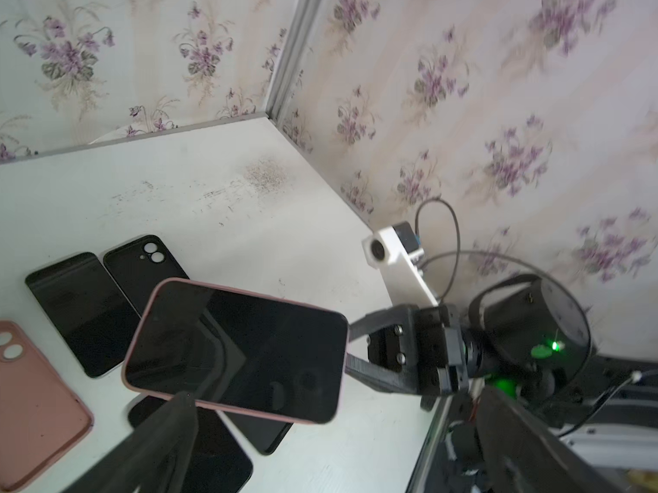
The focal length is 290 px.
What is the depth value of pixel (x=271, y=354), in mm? Approximately 203 mm.
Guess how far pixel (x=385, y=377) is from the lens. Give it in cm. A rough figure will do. Approximately 23 cm.
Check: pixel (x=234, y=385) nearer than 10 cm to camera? Nope.
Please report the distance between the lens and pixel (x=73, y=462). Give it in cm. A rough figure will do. Approximately 30 cm.
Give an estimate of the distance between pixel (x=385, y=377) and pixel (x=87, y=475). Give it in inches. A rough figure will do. Approximately 8 in.
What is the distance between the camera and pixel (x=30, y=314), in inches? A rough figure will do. Approximately 14 in.
